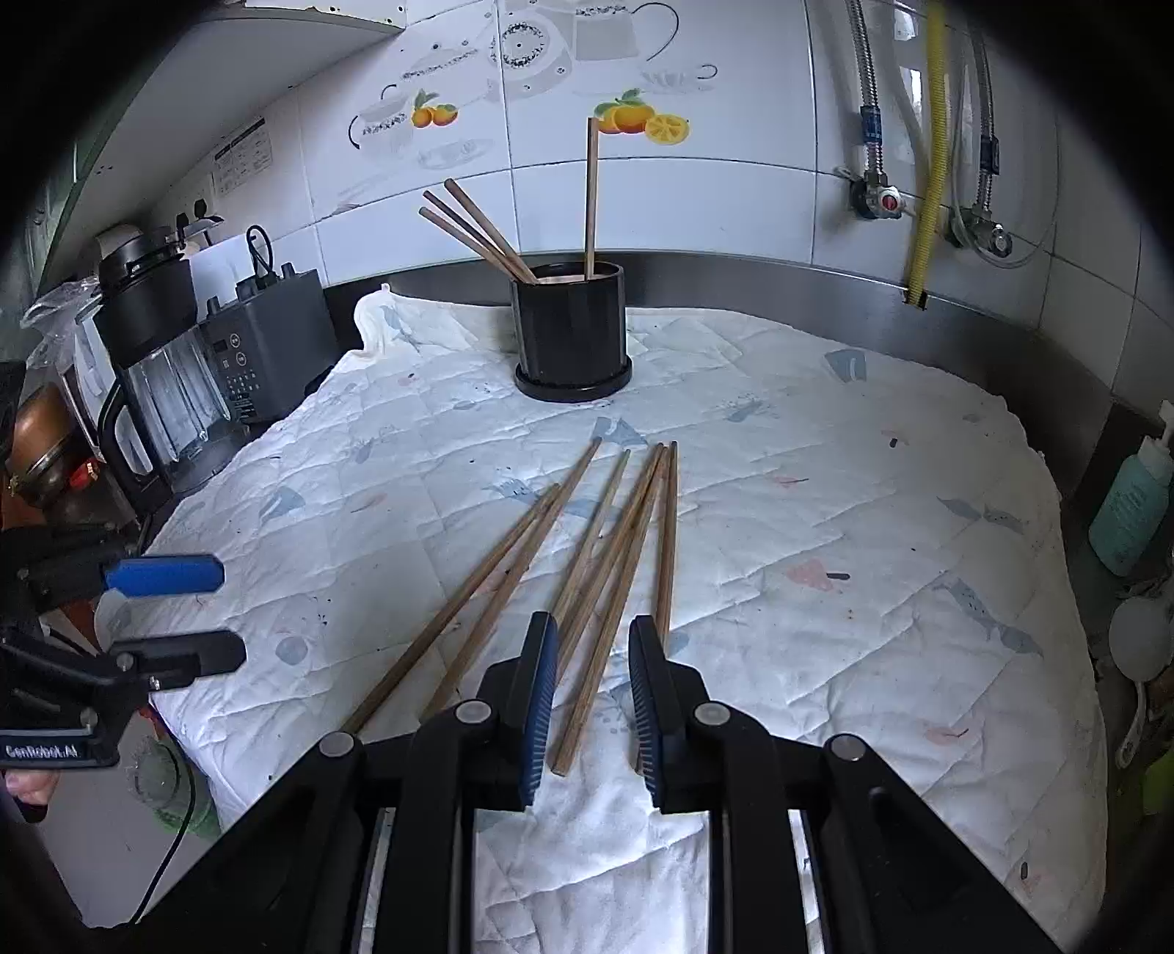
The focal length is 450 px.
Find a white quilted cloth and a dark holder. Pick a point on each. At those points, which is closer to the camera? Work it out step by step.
White quilted cloth: pixel (874, 581), depth ≈ 21.6 cm
Dark holder: pixel (572, 326), depth ≈ 35.3 cm
Comparison: 21.6 < 35.3
Closer to the camera: white quilted cloth
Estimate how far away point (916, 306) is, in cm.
34.8
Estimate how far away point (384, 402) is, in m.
0.431
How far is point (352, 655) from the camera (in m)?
0.205
